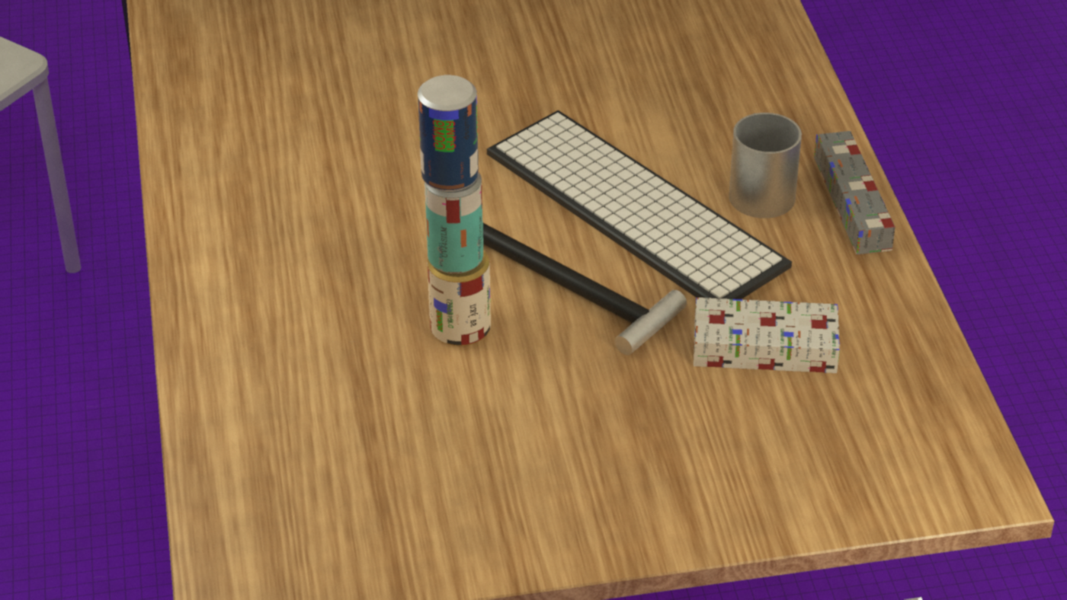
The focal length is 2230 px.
Q1. Does the box located at x=854, y=193 fit in 0.09 ft of space side to side? Reply YES or NO.
A1. NO.

Q2. How much distance separates the camera from the can located at x=455, y=228, in feet? Digits only.
A2. 8

